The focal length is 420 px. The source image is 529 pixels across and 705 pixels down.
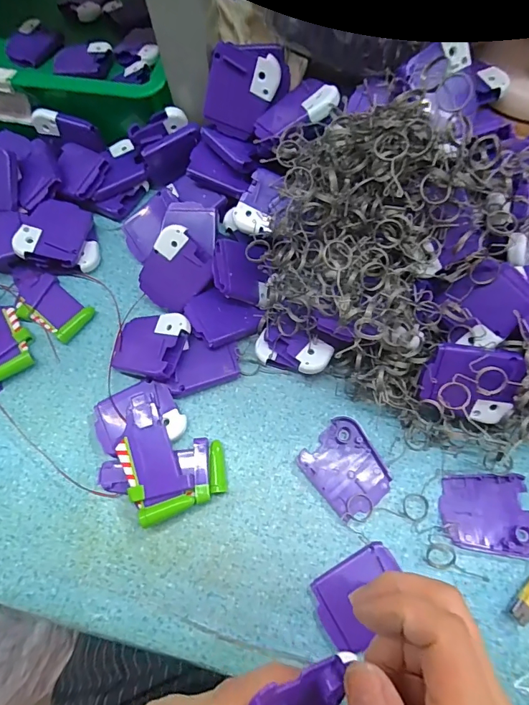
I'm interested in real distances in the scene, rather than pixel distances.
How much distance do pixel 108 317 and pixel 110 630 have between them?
23.0cm

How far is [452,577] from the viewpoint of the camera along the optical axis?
280mm

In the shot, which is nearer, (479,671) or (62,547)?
(479,671)

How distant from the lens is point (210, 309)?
340mm

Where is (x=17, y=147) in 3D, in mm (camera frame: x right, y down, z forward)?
(-227, -188, 390)

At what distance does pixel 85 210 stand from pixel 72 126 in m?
0.082

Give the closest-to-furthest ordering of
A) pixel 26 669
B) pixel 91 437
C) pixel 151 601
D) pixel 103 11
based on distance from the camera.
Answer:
pixel 151 601
pixel 91 437
pixel 103 11
pixel 26 669

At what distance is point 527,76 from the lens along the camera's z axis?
0.339 metres

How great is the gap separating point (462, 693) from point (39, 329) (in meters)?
0.362

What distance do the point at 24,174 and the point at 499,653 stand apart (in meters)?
0.522

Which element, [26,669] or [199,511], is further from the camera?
[26,669]

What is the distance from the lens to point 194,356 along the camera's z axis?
1.106 feet

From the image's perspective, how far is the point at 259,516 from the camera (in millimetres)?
301

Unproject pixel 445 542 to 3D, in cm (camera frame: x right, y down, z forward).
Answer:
(12.3, 12.9, 28.8)

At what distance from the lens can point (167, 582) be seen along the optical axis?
11.29 inches

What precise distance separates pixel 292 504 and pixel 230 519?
4.5 centimetres

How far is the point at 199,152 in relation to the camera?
36.8 cm

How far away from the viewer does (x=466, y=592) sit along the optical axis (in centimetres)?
27.7

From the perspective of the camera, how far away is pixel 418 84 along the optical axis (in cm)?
30.3

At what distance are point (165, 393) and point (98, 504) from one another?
92 mm

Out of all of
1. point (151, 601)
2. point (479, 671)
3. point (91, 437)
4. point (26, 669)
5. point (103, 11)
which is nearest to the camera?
point (479, 671)

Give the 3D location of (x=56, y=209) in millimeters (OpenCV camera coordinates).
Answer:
(-186, -127, 379)

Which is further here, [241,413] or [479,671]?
[241,413]
